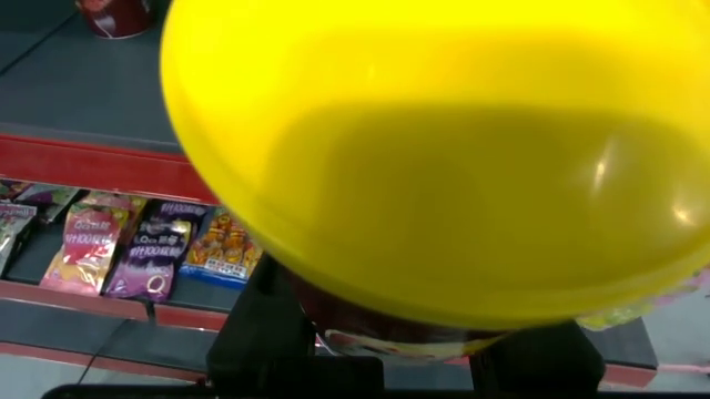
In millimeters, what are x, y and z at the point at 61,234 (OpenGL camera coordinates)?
(-572, -62, -712)

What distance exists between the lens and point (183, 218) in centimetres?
71.2

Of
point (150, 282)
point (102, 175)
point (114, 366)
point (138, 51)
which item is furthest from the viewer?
point (114, 366)

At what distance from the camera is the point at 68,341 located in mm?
959

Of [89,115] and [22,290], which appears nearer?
[89,115]

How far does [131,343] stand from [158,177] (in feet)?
2.926

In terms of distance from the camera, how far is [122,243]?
2.250ft

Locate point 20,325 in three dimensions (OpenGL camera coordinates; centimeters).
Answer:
(-88.6, -32.4, -97.2)

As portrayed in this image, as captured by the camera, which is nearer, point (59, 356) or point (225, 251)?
point (225, 251)

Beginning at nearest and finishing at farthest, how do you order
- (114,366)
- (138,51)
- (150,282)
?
(138,51)
(150,282)
(114,366)

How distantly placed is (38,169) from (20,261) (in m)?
0.541

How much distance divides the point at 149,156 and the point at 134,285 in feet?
1.513

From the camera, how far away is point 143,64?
0.359 m

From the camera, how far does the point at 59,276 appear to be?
656 millimetres

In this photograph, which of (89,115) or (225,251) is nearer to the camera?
(89,115)

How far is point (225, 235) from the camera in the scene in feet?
2.224

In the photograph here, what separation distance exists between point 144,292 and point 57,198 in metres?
0.309

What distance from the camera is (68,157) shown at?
291 millimetres

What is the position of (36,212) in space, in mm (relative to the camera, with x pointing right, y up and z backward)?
(-611, -18, -699)

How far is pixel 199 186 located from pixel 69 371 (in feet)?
3.352

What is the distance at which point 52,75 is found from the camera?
0.345 metres

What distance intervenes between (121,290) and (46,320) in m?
0.558

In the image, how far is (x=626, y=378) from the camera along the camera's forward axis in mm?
636
